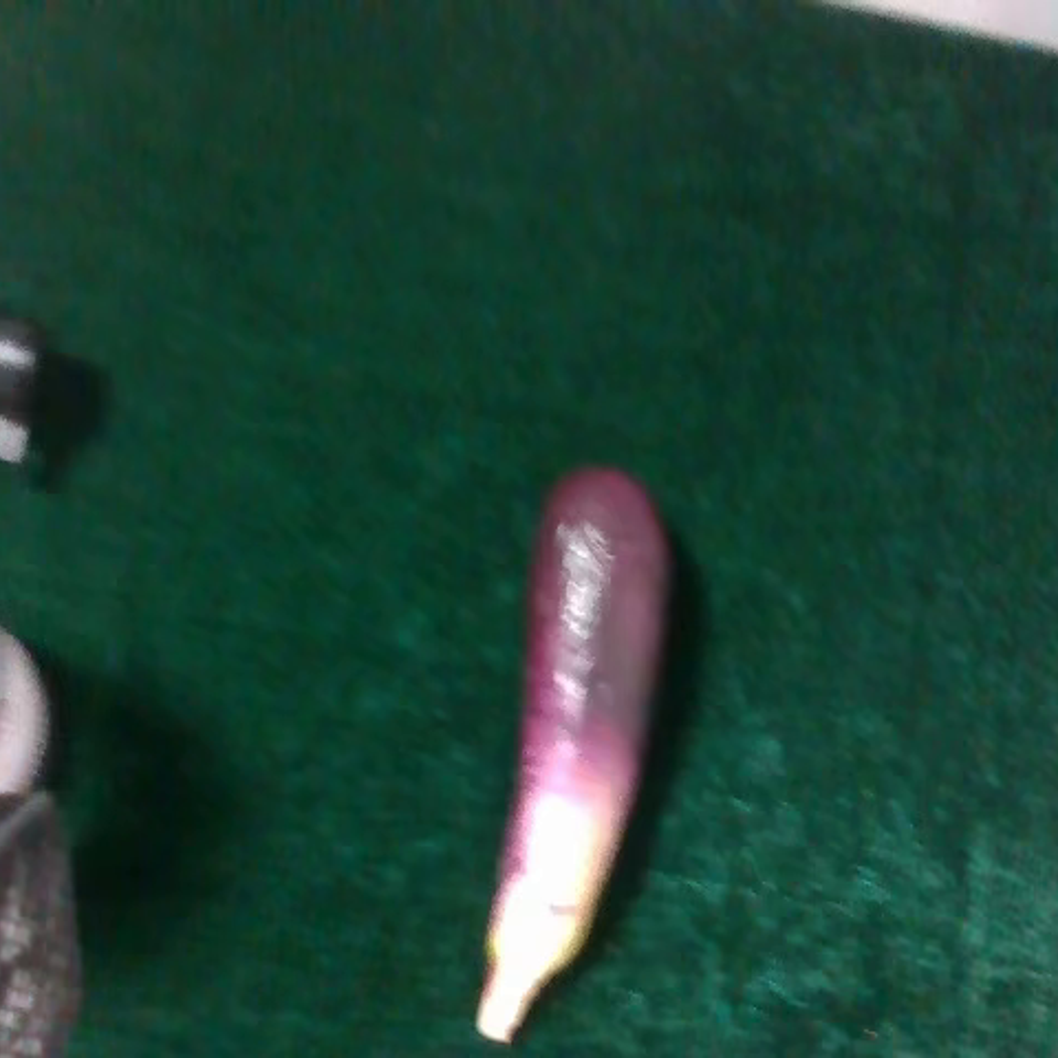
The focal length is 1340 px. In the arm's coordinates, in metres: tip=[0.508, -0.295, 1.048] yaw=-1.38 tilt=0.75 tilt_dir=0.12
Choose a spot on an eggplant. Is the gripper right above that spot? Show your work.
Eggplant: at (585, 706)
Where the gripper would land: (451, 978)
Gap right in the image ~ 0.037 m
Gap up in the image ~ 0.074 m
Image right, in the arm's axes = (cos(yaw), sin(yaw)) = (cos(-1.38), sin(-1.38)) = (0.190, -0.982)
Image up, in the arm's axes = (-sin(yaw), cos(yaw)) = (0.982, 0.190)
Move = gap right * image right + gap up * image up = 0.037 * (0.190, -0.982) + 0.074 * (0.982, 0.190) = (0.080, -0.022) m
Target = tip + move = (0.508, -0.295) + (0.080, -0.022) = (0.588, -0.317) m
Length of the move = sqrt(0.080**2 + (-0.022)**2) = 0.083 m
Lined up (within 0.02 m)? 0.083 >= 0.02, so no
